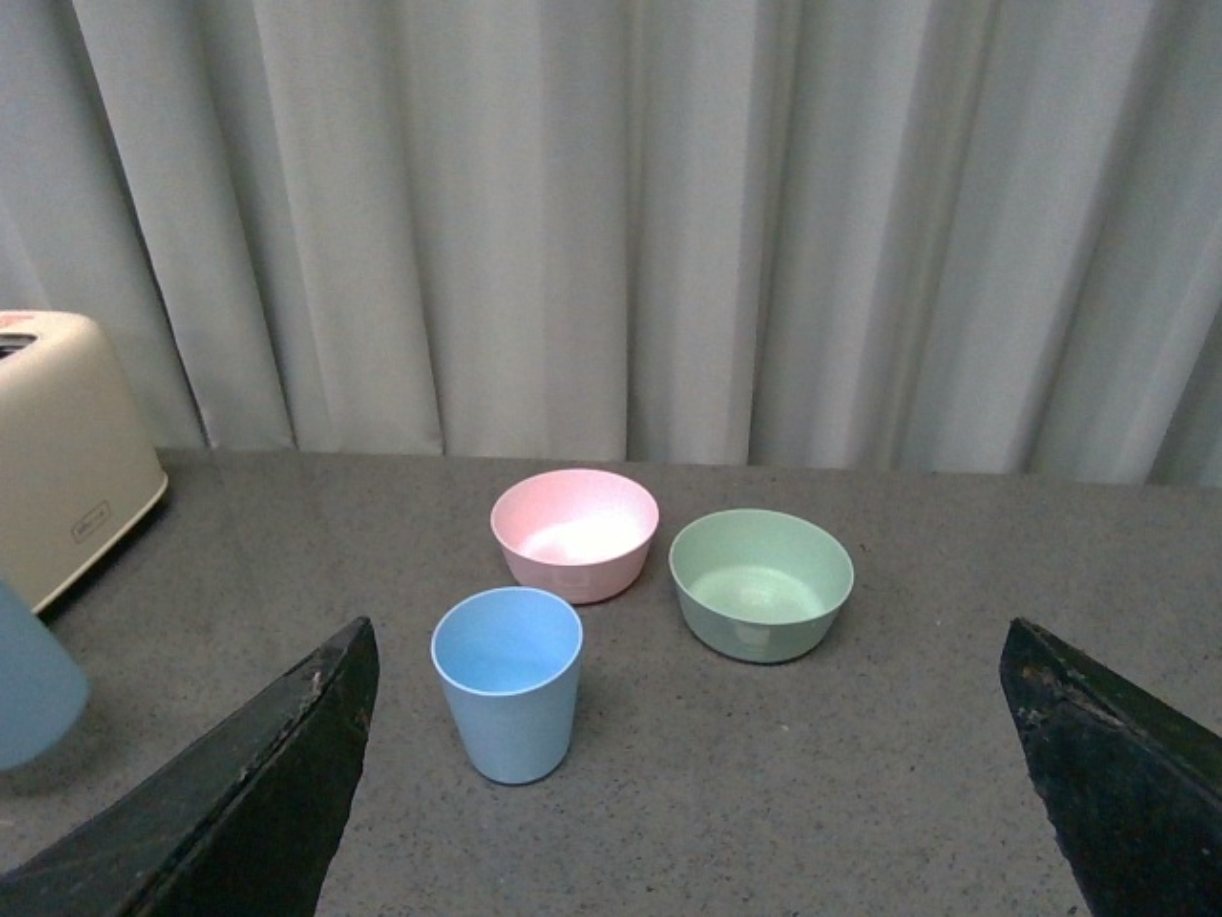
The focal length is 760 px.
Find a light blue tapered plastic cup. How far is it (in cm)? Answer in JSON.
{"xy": [506, 644], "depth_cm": 42.8}
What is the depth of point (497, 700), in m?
0.352
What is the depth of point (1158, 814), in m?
0.074
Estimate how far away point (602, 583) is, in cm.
51.3
